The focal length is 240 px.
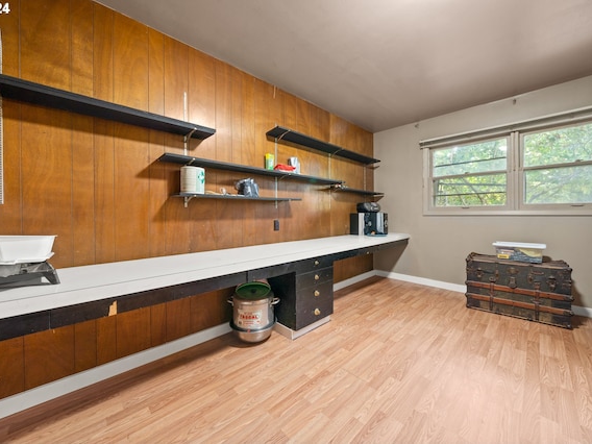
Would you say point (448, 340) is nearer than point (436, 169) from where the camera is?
Yes

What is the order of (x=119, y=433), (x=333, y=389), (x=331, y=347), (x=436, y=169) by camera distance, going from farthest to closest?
(x=436, y=169), (x=331, y=347), (x=333, y=389), (x=119, y=433)

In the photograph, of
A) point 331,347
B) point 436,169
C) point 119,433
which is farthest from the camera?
point 436,169

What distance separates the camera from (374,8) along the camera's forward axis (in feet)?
5.45

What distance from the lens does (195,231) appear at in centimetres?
204

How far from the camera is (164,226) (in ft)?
6.14

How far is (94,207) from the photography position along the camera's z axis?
1.58m

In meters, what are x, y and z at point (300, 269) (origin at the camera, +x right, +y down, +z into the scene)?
(0.04, 0.40, 2.04)

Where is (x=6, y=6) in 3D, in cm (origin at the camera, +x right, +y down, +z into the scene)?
(-161, -120, 133)

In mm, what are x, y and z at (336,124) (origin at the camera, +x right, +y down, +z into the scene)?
(577, -1409, 3469)

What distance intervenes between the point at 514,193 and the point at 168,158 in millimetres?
3813

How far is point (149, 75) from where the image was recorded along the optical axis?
181 cm

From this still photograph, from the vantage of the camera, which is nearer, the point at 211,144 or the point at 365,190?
the point at 211,144

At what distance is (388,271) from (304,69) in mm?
3228

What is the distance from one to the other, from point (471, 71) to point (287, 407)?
331cm

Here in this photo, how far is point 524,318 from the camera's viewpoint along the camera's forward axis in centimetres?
245

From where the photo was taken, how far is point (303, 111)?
3.00 m

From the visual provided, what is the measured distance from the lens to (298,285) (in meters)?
2.06

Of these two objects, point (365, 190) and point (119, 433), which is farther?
point (365, 190)

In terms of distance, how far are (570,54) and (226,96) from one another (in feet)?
10.2

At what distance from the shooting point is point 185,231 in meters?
1.98

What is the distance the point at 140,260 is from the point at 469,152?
402 centimetres

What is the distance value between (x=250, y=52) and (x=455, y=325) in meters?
3.18
